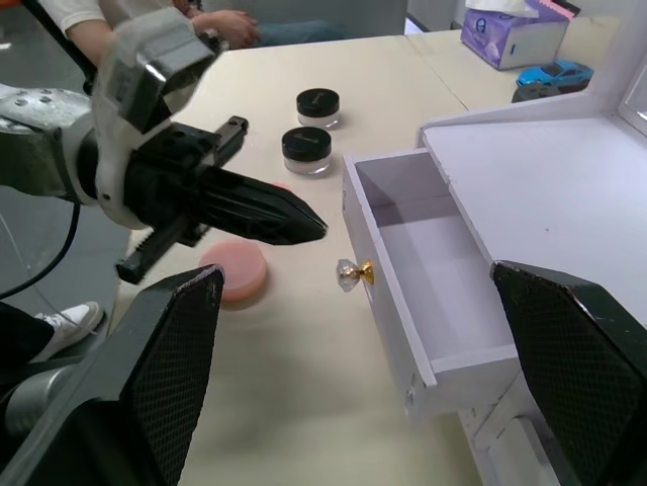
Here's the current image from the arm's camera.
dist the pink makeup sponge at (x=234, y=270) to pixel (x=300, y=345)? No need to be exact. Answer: About 3 in apart.
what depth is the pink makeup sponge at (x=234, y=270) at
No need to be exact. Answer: I'd estimate 13 in.
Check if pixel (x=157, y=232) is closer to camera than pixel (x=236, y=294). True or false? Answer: true
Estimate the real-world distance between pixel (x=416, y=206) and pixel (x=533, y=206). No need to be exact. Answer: About 3 in.
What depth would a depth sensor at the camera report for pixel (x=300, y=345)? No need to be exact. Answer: Its depth is about 11 in.
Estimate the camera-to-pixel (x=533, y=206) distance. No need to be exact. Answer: The camera is 8 in from pixel (x=533, y=206).
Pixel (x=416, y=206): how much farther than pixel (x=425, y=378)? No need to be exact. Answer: Approximately 5 in.
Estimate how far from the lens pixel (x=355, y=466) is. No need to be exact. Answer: Depth: 9 in.
